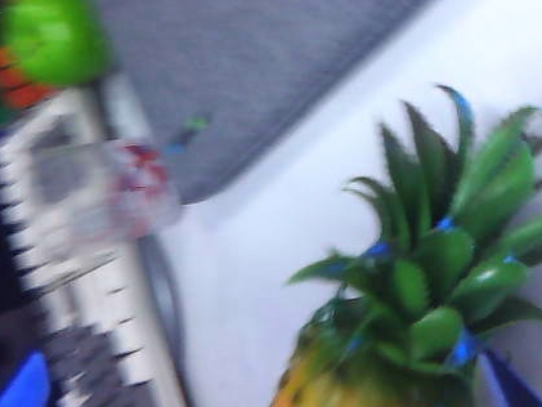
How far off is the green apple from whoever took this picture?
a) 874 millimetres
b) 441 millimetres
-> b
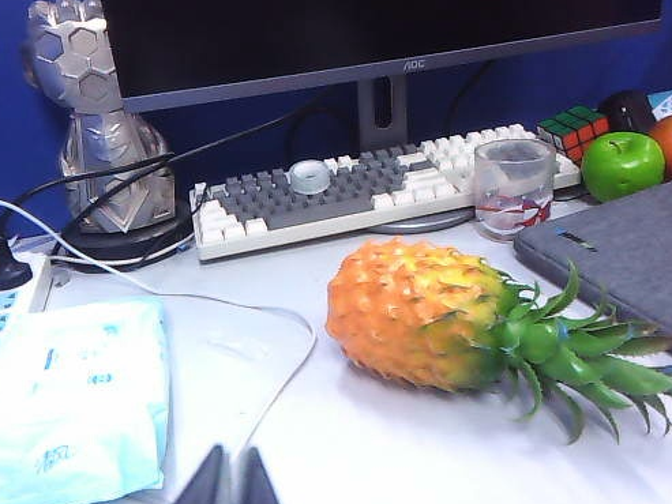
How far off is the pineapple from whoever took this picture?
a) 179 millimetres
b) 392 millimetres
-> b
